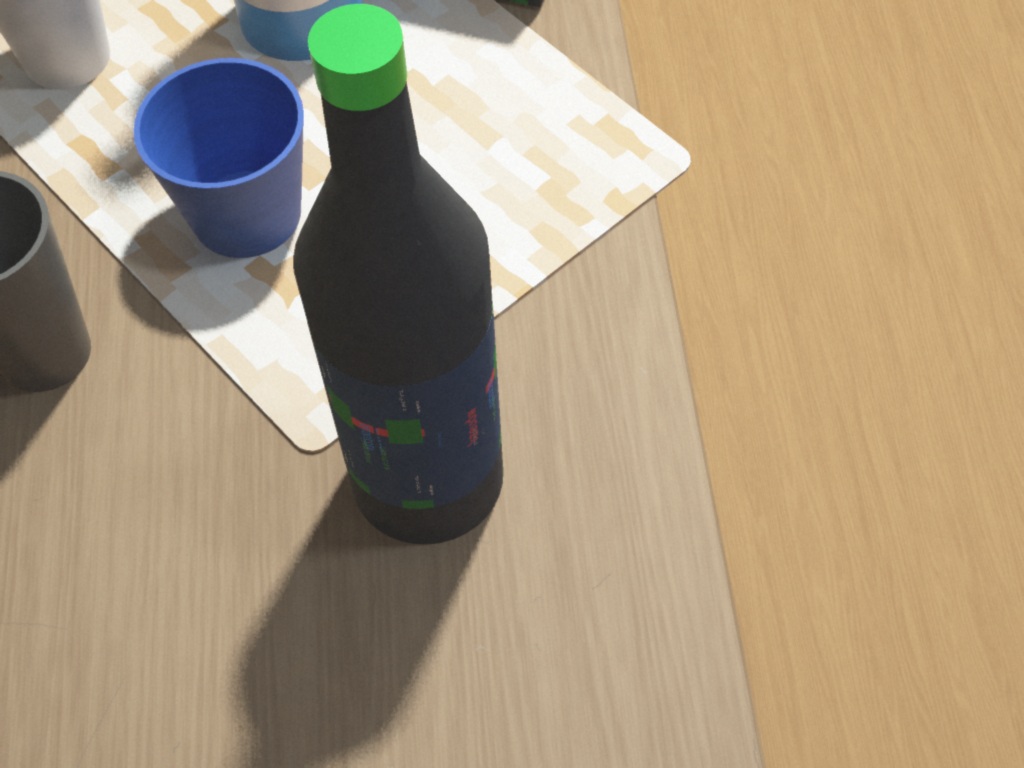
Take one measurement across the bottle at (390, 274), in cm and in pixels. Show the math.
True size ≈ 7.3 cm
Edges: (301, 298), (488, 249)
Size in pixels = √((488 − 301)² + (298 − 249)²) = 193 px
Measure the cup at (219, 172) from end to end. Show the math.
True size ≈ 10.3 cm
Edges: (219, 59), (219, 253)
Size in pixels = 253 − 59 = 194 px
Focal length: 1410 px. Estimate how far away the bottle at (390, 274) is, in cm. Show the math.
Distance from the camera = focal length × true size ÷ size in pixels = 1410 × 7.3 ÷ 193 = 53.3 cm
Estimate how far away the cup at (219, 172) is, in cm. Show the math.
Distance from the camera = focal length × true size ÷ size in pixels = 1410 × 10.3 ÷ 194 = 74.9 cm
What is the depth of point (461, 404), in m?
0.584
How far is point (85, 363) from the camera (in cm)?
74.0
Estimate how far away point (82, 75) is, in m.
0.833
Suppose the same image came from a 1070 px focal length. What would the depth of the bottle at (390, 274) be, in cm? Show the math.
Distance from the camera = focal length × true size ÷ size in pixels = 1070 × 7.3 ÷ 193 = 40.5 cm
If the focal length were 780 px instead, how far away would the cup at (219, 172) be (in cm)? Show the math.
Distance from the camera = focal length × true size ÷ size in pixels = 780 × 10.3 ÷ 194 = 41.4 cm
